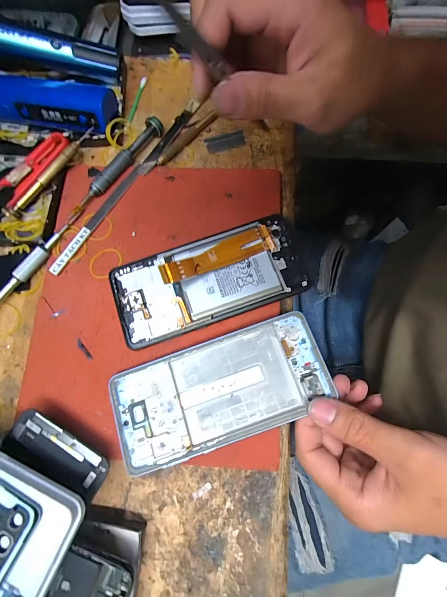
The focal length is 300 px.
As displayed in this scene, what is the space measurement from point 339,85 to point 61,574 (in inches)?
13.58

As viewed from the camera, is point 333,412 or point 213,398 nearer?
point 333,412

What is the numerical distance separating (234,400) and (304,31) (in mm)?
230

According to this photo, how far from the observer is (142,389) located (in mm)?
231

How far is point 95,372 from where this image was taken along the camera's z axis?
23.9cm

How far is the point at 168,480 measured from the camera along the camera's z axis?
0.22 m

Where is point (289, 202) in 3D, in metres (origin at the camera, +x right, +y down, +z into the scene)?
(0.062, -0.090, 0.282)

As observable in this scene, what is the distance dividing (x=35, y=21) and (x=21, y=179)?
1.318ft

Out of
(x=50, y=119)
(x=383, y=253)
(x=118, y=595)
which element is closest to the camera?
(x=118, y=595)

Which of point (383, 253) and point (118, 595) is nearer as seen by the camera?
point (118, 595)

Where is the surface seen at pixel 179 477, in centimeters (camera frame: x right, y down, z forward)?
(-3.3, 13.3, 22.3)

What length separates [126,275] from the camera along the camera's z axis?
0.837 ft

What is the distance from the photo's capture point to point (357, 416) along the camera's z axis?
0.636 ft

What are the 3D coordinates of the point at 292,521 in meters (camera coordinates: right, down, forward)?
(0.070, 0.227, 0.306)

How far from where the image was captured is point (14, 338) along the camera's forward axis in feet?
0.82

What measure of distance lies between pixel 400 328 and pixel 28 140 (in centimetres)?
42.1

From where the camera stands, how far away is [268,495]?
0.22 m

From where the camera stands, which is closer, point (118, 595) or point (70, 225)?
point (118, 595)

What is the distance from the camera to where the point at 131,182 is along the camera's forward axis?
11.06 inches

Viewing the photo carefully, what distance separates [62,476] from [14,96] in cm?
32.0

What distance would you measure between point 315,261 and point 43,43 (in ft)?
1.29

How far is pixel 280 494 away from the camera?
219 mm

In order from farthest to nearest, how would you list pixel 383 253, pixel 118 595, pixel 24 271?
pixel 383 253, pixel 24 271, pixel 118 595
